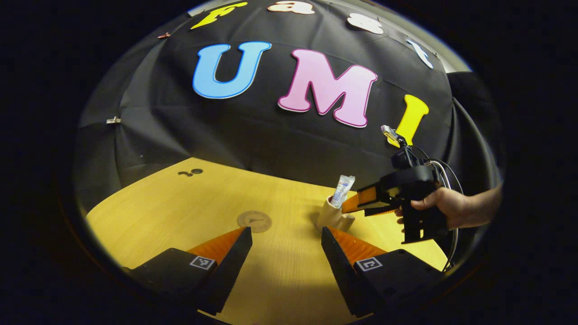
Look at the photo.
The camera sees the coaster near column 254, row 221 at a depth of 337 mm.
The camera sees the spot at column 233, row 211 at a depth of 355 mm.
The camera sees the spot at column 243, row 192 at a depth of 458 mm.
The camera sees the spot at column 174, row 173 at a depth of 439 mm.
